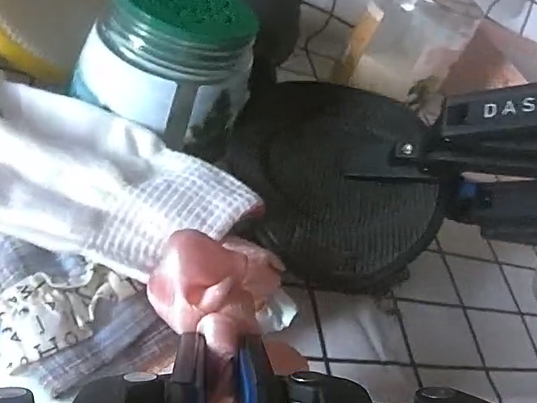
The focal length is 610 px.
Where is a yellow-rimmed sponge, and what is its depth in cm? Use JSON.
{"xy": [23, 1], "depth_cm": 29.3}
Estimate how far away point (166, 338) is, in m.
0.201
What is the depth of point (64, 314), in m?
0.188
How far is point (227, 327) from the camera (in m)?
0.147
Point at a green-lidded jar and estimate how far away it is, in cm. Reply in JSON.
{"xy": [167, 56], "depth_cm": 24.0}
